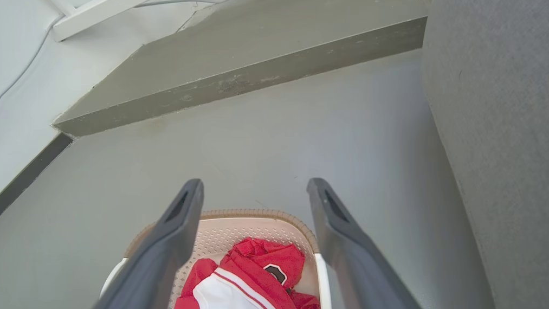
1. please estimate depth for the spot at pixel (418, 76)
approximately 53.8 centimetres
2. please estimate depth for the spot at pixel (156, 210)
approximately 54.4 centimetres
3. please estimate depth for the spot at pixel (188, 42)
approximately 71.6 centimetres
